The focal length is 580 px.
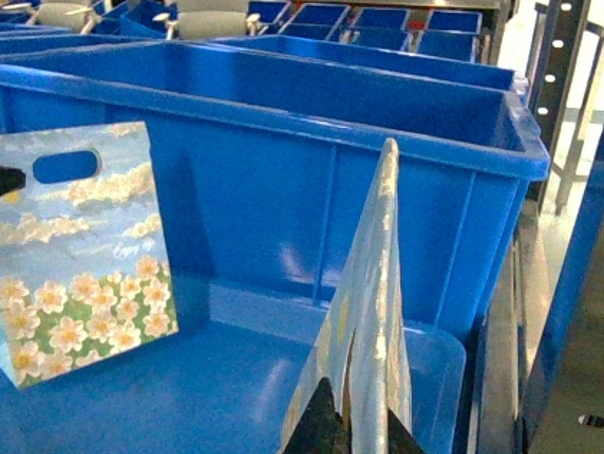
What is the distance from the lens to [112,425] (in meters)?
0.355

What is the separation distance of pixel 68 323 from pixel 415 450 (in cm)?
34.4

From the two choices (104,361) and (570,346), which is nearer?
(570,346)

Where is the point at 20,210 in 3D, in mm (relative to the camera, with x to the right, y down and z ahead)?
(-174, -10, 353)

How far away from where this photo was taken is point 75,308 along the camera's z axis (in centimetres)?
37.8

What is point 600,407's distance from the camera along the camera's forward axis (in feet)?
0.895

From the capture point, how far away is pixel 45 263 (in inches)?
14.34

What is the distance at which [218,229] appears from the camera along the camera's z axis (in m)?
0.476

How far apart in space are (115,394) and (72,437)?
0.145ft

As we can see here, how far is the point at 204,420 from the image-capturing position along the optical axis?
0.368m

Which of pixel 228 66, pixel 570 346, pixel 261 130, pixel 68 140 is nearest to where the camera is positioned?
pixel 570 346

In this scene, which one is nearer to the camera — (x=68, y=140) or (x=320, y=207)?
(x=68, y=140)

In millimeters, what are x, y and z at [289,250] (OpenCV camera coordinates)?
(-11, 20, 464)

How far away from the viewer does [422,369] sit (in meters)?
0.426

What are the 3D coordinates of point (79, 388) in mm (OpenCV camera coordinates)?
(-152, 110, 384)

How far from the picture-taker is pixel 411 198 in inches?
16.62

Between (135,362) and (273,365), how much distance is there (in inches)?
4.00

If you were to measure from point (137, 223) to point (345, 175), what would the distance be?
0.154 meters

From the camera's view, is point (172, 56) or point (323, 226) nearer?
point (323, 226)

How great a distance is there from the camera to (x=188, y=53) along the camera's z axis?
2.610 ft

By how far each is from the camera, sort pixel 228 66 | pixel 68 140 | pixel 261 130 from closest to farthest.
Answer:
pixel 68 140 < pixel 261 130 < pixel 228 66

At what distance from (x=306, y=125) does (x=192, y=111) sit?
87 millimetres

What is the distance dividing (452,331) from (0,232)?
32.9cm
